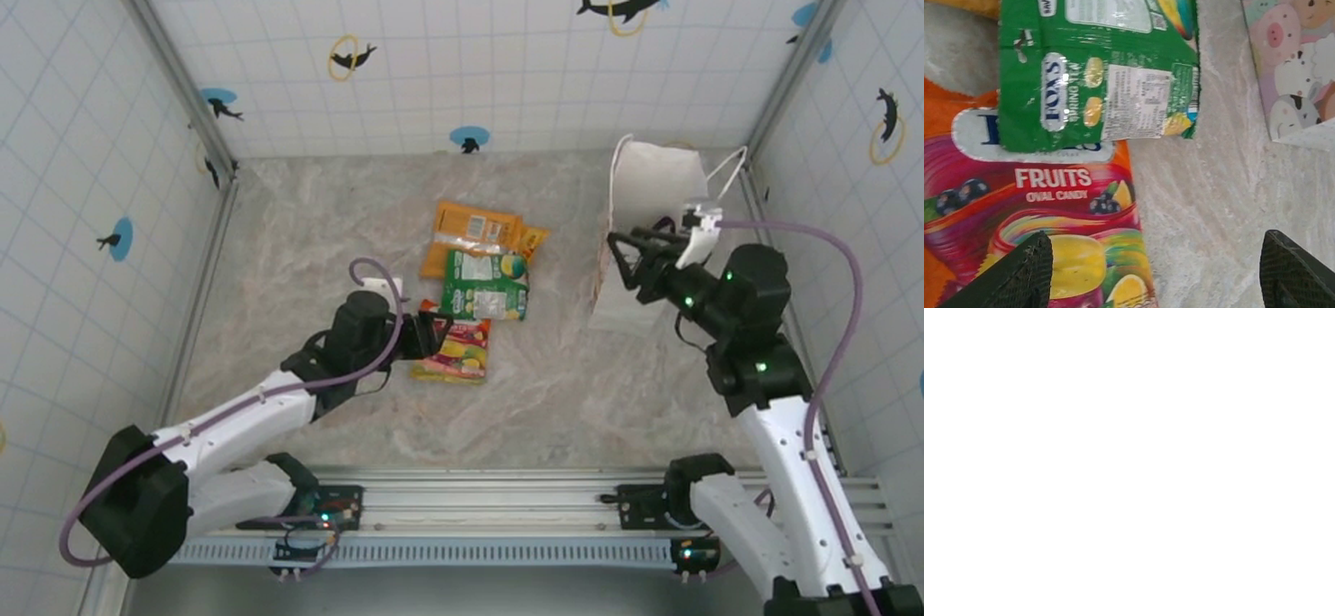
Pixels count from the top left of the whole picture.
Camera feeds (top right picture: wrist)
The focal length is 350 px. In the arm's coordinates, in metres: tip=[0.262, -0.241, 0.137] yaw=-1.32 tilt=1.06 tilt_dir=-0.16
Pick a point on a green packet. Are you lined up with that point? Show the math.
Green packet: pixel (1100, 56)
Where the gripper would land, going straight down: (1017, 274)
Error right in the picture: about 0.015 m
Error up in the picture: about 0.119 m
Picture right, in the arm's axes = (cos(yaw), sin(yaw)) = (cos(-1.32), sin(-1.32)) = (0.248, -0.969)
Picture up, in the arm's axes = (-sin(yaw), cos(yaw)) = (0.969, 0.248)
Move = error right * picture right + error up * picture up = 0.015 * (0.248, -0.969) + 0.119 * (0.969, 0.248) = (0.119, 0.015) m
Target = tip + move = (0.262, -0.241) + (0.119, 0.015) = (0.381, -0.226) m
Distance to move = sqrt(0.119^2 + 0.015^2) = 0.120 m
Lined up (within 0.02 m)? 0.120 >= 0.02, so no
